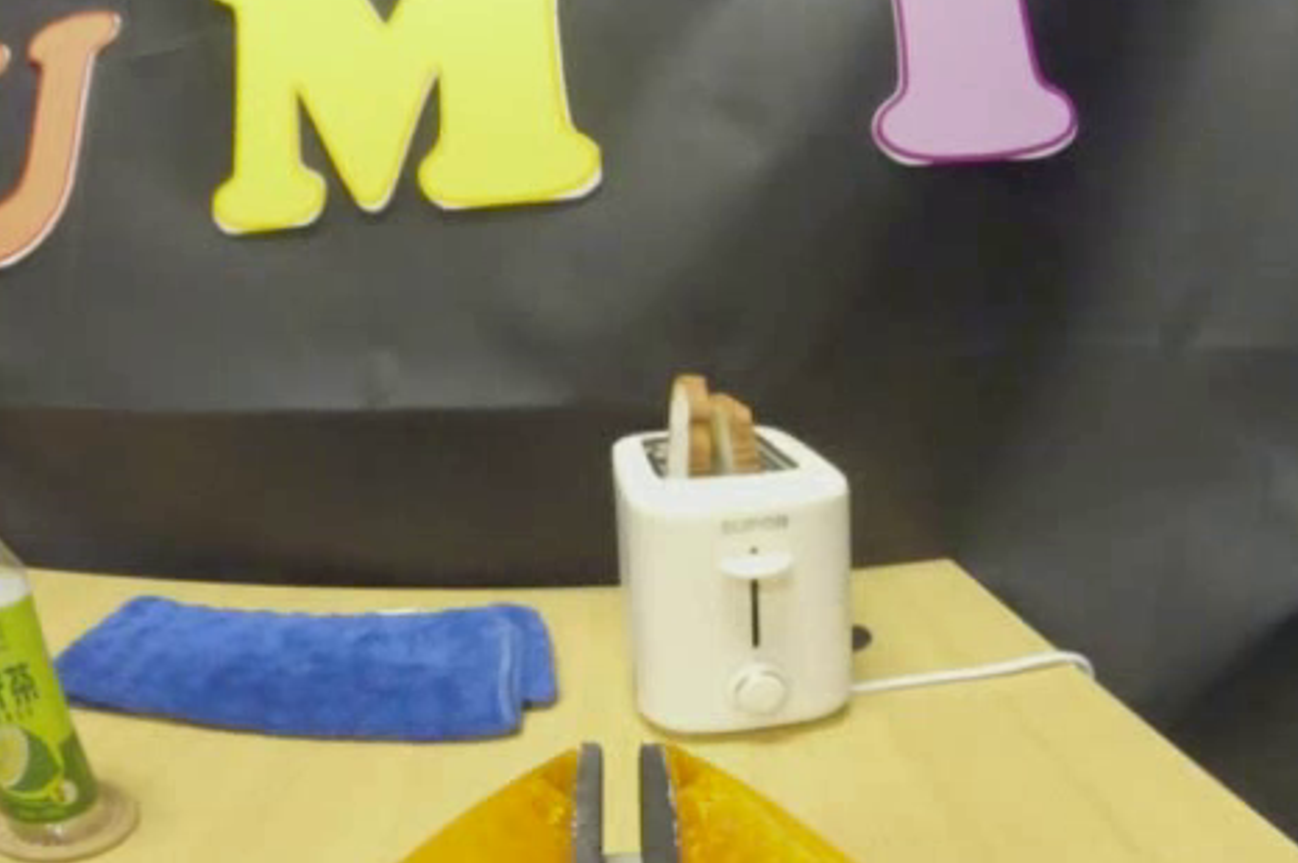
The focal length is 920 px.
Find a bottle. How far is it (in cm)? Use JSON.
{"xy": [57, 817], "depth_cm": 33.2}
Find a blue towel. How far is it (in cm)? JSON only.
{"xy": [430, 677], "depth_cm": 54.3}
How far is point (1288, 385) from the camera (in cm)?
49.8
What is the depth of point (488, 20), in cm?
64.3
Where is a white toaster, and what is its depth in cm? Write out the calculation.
Position in the image: (739, 547)
Opposite edges: (625, 585), (847, 573)
Span in pixels = sqrt((847 - 625)^2 + (585 - 573)^2) = 222 px
Actual span ≈ 11.2 cm
Distance = focal length * actual span / span in pixels = 920 * 11.2 / 222 = 46.4 cm
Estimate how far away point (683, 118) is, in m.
0.614
